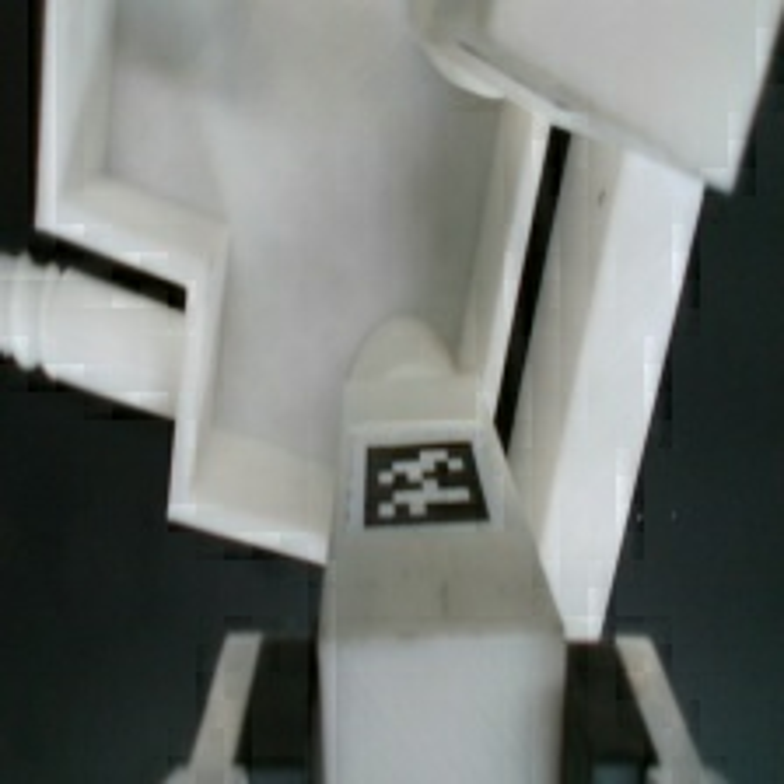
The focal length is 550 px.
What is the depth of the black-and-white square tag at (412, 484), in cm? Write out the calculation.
True size: about 1.7 cm
Opposite edges: (364, 486), (476, 482)
Size in the image = sqrt((476 - 364)^2 + (486 - 482)^2) = 112 px
Depth = focal length * true size / size in the image = 550 * 1.7 / 112 = 8.3 cm
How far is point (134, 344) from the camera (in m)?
0.132
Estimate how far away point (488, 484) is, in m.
0.085
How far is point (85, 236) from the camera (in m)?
0.120
